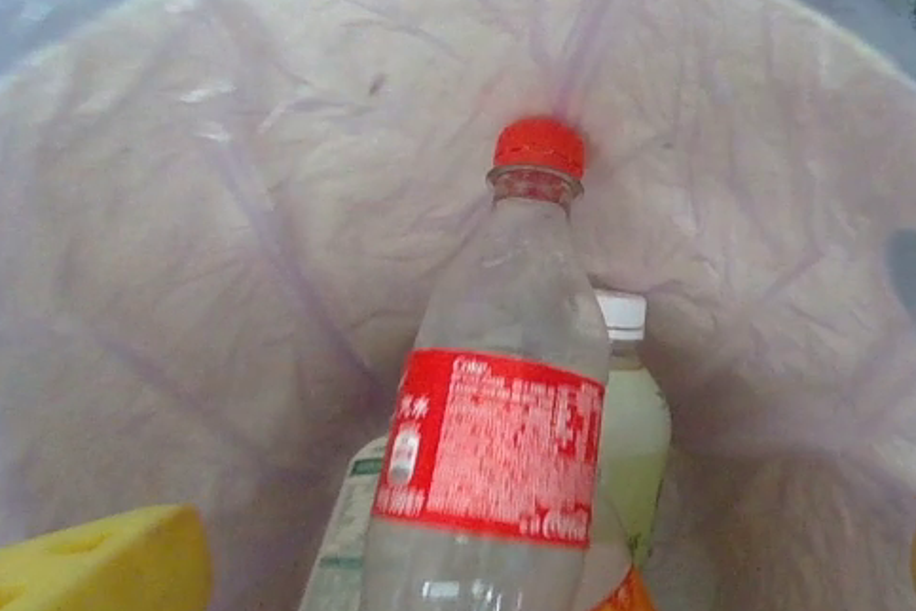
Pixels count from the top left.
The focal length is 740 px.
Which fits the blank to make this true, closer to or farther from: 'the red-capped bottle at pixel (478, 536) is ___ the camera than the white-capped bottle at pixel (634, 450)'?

closer to

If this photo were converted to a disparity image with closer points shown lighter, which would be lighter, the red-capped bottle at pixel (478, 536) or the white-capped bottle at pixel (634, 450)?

the red-capped bottle

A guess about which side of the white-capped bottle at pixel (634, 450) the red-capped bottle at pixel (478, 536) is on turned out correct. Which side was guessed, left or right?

left

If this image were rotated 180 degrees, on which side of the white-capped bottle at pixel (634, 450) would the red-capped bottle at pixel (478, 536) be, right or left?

right

